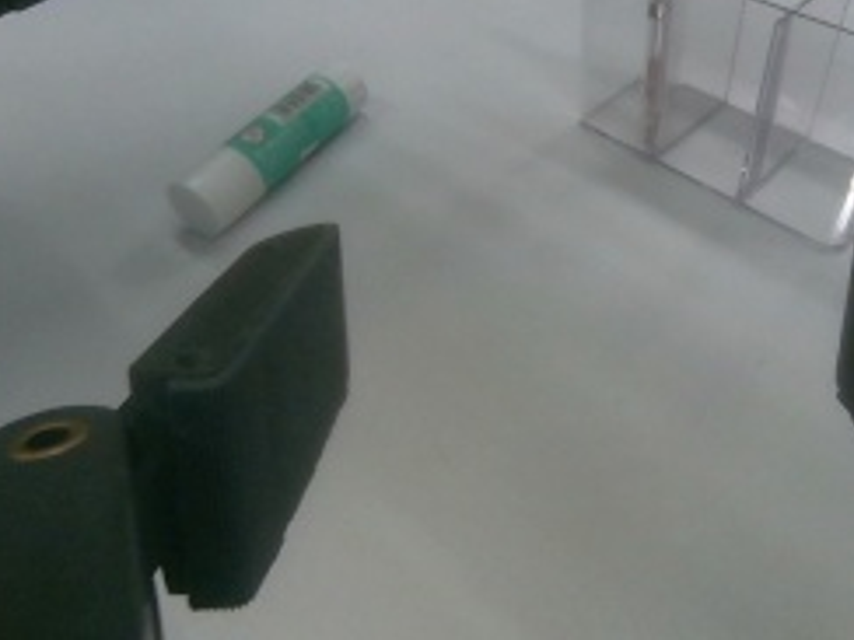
**Question:** what length is the glue stick at (267, 148)
Give it in mm. A rough figure will do. Number only.
**Answer:** 93

**Question:** I'd like to know the width of the glue stick at (267, 148). Give it in mm. A rough figure will do. Number only.
**Answer:** 26

**Question:** What depth would a depth sensor at the camera report for the glue stick at (267, 148) in mm? A rough figure will do. Number only.
**Answer:** 300

